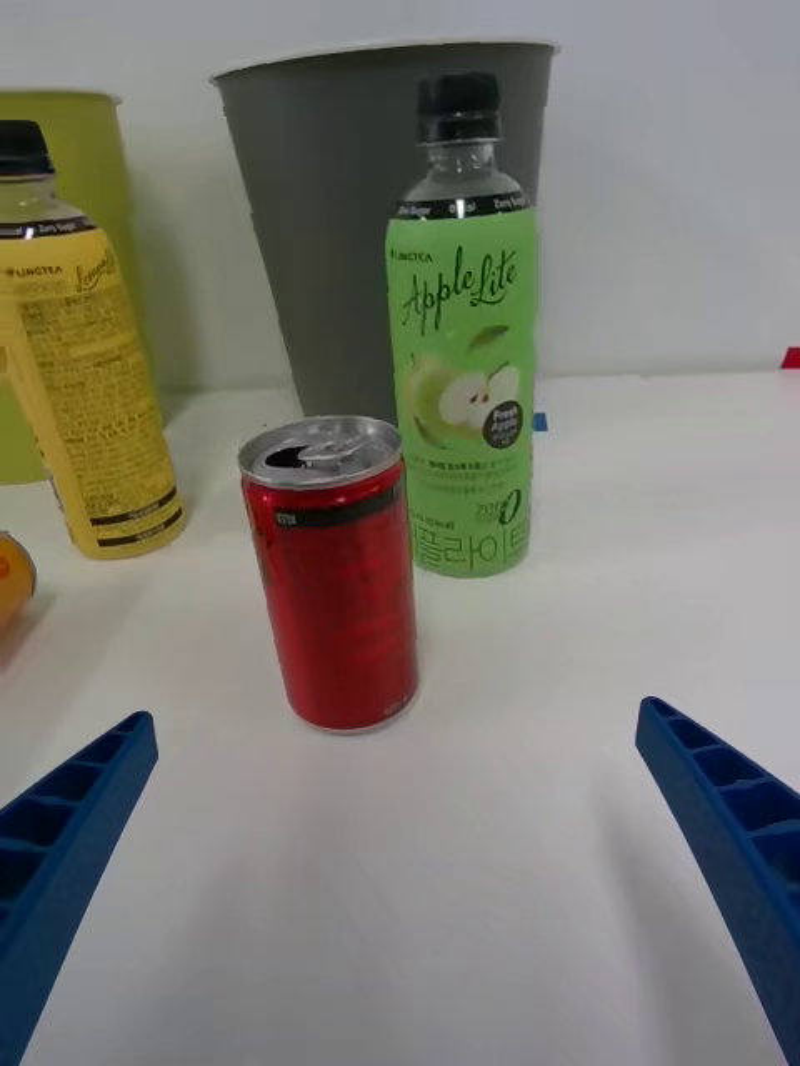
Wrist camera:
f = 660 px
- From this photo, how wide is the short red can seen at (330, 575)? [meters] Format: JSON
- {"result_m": 0.049}
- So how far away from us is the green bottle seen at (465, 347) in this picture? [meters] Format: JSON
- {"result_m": 0.260}
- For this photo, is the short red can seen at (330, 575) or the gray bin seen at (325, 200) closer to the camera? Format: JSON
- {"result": "short red can"}
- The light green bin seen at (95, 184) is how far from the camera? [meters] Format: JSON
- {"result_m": 0.413}
